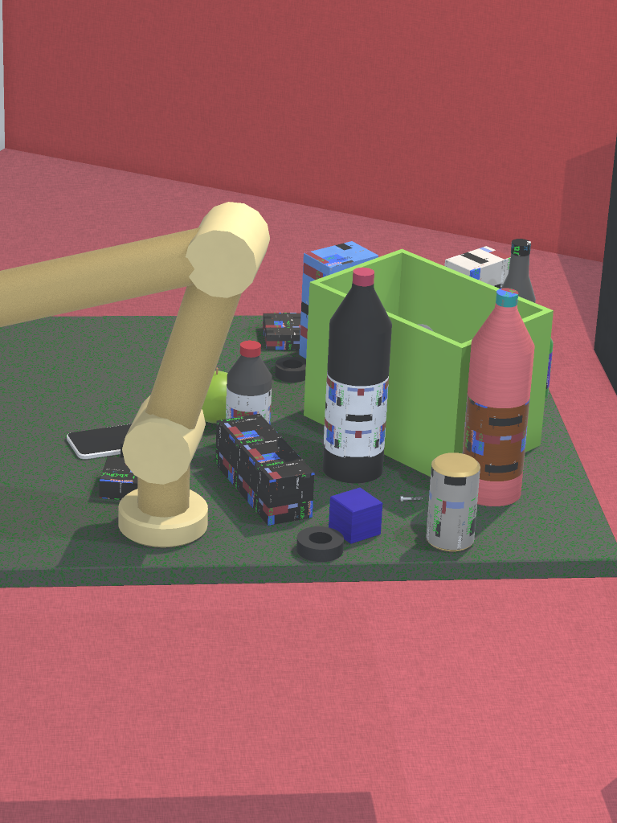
Of the surface at (560, 692) and the can at (452, 501), the one nearer the lens is the can at (452, 501).
The picture puts the cube at (355, 515) at a depth of 3.1 meters.
Seen from the camera, the surface at (332, 504) lies at a depth of 3.2 meters.
In the real scene, the surface at (565, 415) and the cube at (355, 515) are separated by 2.5 meters, point to point.
The depth of the surface at (347, 422) is 3.3 meters.
From the viewpoint of this photo, the surface at (565, 415) is 5.6 meters away.
Looking through the camera, the surface at (91, 438) is about 3.4 meters away.
